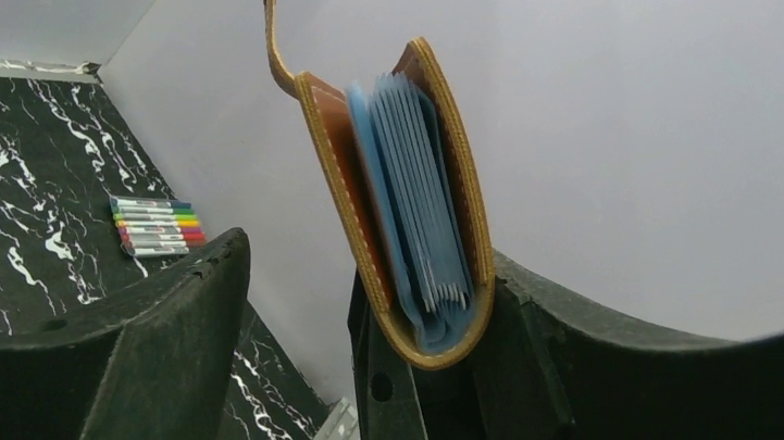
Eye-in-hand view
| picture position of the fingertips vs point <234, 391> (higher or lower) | higher |
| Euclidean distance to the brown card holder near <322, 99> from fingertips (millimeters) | 56 |
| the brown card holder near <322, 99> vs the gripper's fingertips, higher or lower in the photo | higher |
